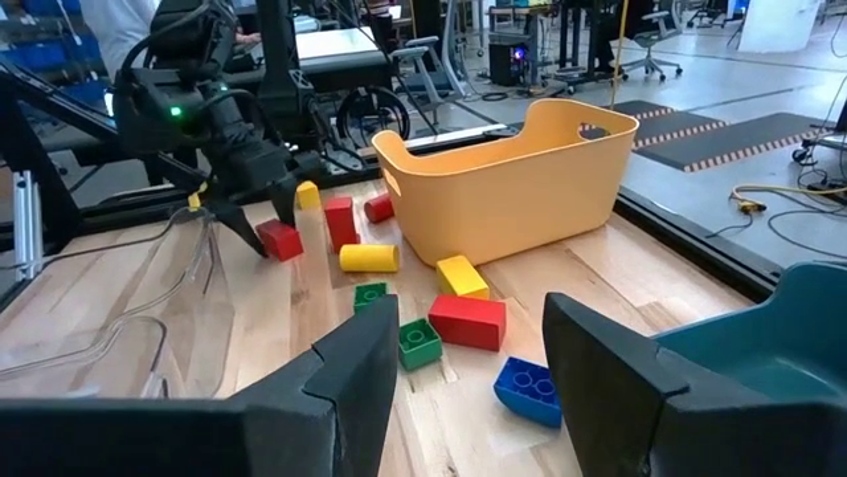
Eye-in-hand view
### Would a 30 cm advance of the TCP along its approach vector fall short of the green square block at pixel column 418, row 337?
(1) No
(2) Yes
1

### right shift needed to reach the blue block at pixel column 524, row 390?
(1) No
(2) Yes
2

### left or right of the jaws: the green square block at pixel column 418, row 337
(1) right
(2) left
2

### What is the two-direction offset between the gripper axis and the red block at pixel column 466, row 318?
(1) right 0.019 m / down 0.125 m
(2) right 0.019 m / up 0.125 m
1

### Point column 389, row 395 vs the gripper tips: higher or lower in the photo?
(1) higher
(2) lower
2

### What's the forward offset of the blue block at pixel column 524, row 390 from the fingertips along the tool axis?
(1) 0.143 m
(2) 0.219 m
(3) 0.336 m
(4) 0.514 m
1

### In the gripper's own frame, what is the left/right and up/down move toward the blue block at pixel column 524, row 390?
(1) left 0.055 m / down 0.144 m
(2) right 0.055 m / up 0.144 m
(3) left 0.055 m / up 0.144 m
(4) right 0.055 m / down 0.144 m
4

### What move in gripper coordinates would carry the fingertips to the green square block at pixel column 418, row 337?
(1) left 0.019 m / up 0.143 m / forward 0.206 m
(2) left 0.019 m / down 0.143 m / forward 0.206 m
2

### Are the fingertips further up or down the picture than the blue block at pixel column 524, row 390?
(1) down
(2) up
2

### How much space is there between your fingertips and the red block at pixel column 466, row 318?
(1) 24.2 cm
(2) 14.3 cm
1

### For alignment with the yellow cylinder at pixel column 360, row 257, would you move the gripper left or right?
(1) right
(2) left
2

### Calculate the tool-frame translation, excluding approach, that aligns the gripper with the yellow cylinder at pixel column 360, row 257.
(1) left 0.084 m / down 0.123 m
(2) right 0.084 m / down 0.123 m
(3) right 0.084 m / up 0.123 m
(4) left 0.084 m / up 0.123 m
1

